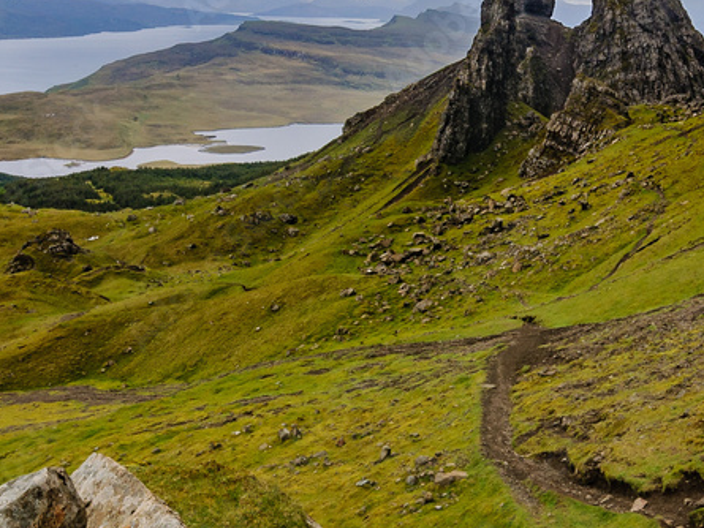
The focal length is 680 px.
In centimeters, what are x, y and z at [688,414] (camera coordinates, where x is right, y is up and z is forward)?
(2312, -1037, 4636)

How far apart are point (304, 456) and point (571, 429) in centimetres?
2583

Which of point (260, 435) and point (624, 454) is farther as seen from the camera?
point (260, 435)

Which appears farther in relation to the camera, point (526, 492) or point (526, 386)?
point (526, 386)

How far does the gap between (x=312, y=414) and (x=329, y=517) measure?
89.6ft

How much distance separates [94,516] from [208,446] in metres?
55.8

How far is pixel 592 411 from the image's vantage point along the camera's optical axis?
54.4 m

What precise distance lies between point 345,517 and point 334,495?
14.3 feet

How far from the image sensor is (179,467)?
39520 mm

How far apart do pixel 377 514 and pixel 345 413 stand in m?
26.7

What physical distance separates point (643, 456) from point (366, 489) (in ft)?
70.2

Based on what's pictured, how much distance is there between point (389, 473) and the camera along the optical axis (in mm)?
55745

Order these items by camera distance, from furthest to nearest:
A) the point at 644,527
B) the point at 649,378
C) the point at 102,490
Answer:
1. the point at 649,378
2. the point at 644,527
3. the point at 102,490

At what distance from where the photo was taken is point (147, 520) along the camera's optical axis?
71.3 feet

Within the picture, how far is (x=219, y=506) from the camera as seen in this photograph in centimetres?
3464

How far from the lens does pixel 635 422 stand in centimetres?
4916

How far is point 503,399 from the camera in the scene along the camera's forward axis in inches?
2616

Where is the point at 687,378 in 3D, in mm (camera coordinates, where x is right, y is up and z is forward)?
(26362, -9033, 53077)

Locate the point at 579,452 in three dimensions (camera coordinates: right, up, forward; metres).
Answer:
(16.29, -13.50, 48.47)

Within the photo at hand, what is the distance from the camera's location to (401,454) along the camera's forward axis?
2313 inches

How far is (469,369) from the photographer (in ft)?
255

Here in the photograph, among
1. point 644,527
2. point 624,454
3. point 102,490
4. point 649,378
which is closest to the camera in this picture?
point 102,490

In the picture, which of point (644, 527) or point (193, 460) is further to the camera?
point (193, 460)
